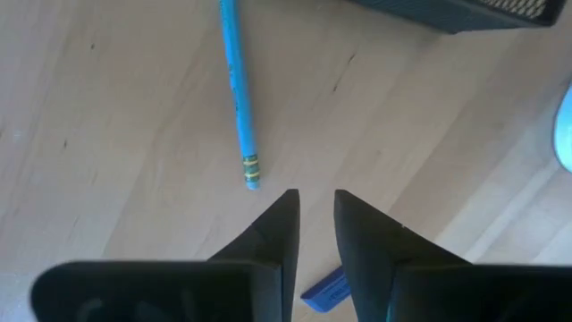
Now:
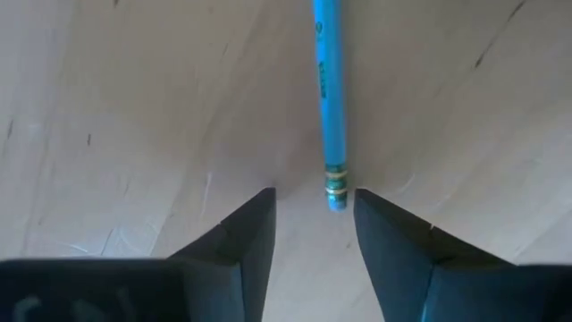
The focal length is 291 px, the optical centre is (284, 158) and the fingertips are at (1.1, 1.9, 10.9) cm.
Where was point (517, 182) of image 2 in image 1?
[372, 166]
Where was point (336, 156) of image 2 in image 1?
[249, 149]
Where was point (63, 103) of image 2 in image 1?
[46, 116]
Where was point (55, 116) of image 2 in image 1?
[38, 126]
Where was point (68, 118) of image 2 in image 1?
[48, 127]
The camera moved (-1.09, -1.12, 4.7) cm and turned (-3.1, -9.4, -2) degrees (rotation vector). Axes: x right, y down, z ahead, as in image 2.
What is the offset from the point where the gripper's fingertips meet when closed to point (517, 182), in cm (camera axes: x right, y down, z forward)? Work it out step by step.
Match in image 1: (372, 166)
Lens distortion: small
Corrected for the turn = (372, 166) rotated by (3.1, 9.4, 2) degrees = (427, 154)
Parallax in x = 427 − 517 = -90 px
Pixels from centre = 427 − 284 = 143 px
Depth = (focal length × move right − pixels from centre × move ahead) / parallax = (291 × (-1.09) − 143 × 4.7) / (-90) = (-317.19 − 672.1) / (-90) = -989.29 / (-90) = 11.0 cm
Right of the camera ≈ 9.0 cm
Down from the camera ≈ 0.9 cm
Offset = (right, down, depth) − fingertips = (9.0, 0.9, 11.0) − (1.1, 1.9, 10.9) = (7.9, -1.0, 0.1) cm
Between the fingers? no
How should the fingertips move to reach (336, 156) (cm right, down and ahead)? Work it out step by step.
Match in image 1: (249, 149)
Lens distortion: small
Corrected for the turn = (249, 149) rotated by (3.1, 9.4, 2) degrees = (297, 133)
Parallax in x = 297 − 336 = -39 px
Pixels from centre = 297 − 284 = 13 px
Depth = (focal length × move right − pixels from centre × move ahead) / parallax = (291 × (-1.09) − 13 × 4.7) / (-39) = (-317.19 − 61.1) / (-39) = -378.29 / (-39) = 9.7 cm
Right of the camera = (x − centre x) × depth / focal length = (336 − 284) × 9.7 / 291 = 1.7 cm
Down from the camera = (y − centre y) × depth / focal length = (156 − 158) × 9.7 / 291 = -0.1 cm
Offset = (right, down, depth) − fingertips = (1.7, -0.1, 9.7) − (1.1, 1.9, 10.9) = (0.6, -2.0, -1.2) cm
Between the fingers? no
